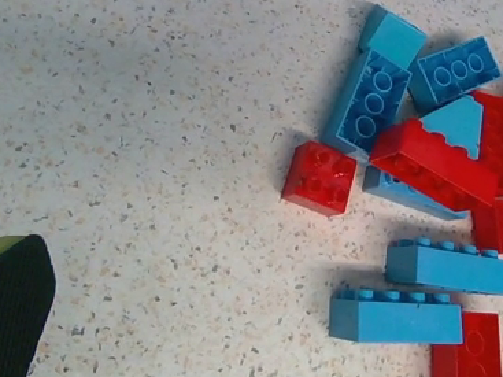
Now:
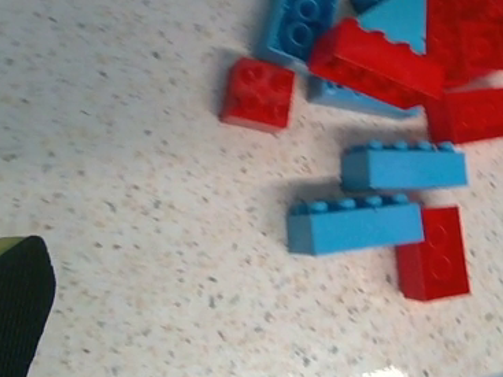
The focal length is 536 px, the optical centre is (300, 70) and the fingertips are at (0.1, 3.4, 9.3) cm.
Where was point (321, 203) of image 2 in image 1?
[368, 291]
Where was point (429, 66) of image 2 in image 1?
[482, 172]
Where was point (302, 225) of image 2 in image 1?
[344, 310]
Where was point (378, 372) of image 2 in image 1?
out of view
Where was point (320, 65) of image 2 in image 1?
[381, 157]
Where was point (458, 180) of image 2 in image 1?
[500, 288]
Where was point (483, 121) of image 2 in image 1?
out of view
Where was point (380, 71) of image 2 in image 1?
[437, 172]
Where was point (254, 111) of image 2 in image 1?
[314, 193]
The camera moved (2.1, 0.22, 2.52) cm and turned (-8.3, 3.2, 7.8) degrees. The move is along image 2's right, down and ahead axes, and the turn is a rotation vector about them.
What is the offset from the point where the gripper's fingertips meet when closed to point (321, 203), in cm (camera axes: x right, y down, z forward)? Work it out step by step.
Same point in image 1: (368, 291)
Lens distortion: small
Corrected for the turn = (368, 291) rotated by (8.3, -3.2, -7.8) degrees = (358, 195)
Shift in x = 358 − 321 = 37 px
Pixels from centre = 358 − 300 = 58 px
Depth = (focal length × move right − pixels from centre × move ahead) ÷ shift = (536 × 2.1 − 58 × 2.52) ÷ 37 = (1125.6 − 146.16) ÷ 37 = 979.44 ÷ 37 = 26.5 cm
Right of the camera = (x − centre x) × depth ÷ focal length = (321 − 300) × 26.5 ÷ 536 = 1.0 cm
Down from the camera = (y − centre y) × depth ÷ focal length = (203 − 70) × 26.5 ÷ 536 = 6.6 cm
Offset = (right, down, depth) − fingertips = (1.0, 6.6, 26.5) − (0.1, 3.4, 9.3) = (0.9, 3.2, 17.2) cm
If I closed now, would that point be between the fingertips? no
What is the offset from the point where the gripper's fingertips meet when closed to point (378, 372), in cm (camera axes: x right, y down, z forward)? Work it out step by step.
Same point in image 1: out of view, so can't triangulate
Depth by eye ≈ 28.0 cm
Right of the camera ≈ 4.2 cm
Down from the camera ≈ 15.9 cm
Offset = (right, down, depth) − fingertips = (4.2, 15.9, 28.0) − (0.1, 3.4, 9.3) = (4.1, 12.5, 18.7) cm
If I closed now, would that point be between the fingertips? no
